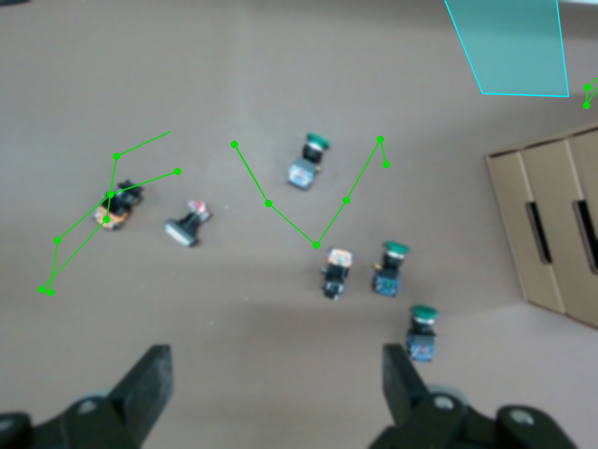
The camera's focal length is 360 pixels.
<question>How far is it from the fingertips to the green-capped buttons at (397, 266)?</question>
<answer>Looks like 41.0 centimetres.</answer>
